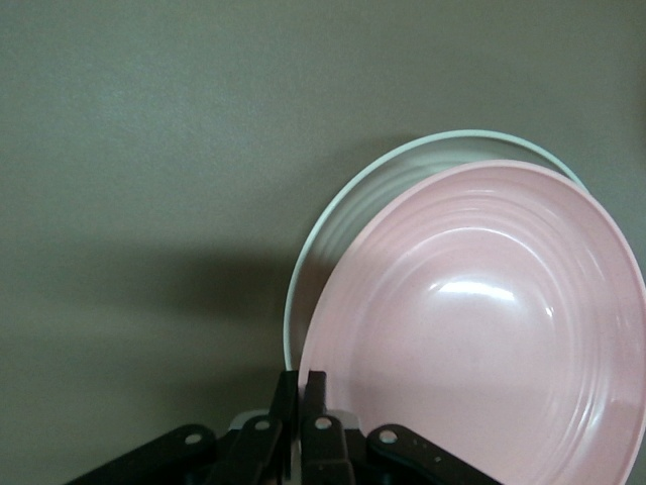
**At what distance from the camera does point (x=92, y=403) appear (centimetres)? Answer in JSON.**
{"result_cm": 18.9}

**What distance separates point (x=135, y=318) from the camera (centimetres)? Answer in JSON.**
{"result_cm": 18.9}

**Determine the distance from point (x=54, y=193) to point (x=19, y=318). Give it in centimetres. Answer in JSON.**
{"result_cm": 6.0}

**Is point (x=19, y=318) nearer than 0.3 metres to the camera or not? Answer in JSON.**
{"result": true}

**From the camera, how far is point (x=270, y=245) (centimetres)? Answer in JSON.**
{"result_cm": 20.1}

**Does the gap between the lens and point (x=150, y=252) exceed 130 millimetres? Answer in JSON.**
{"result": true}

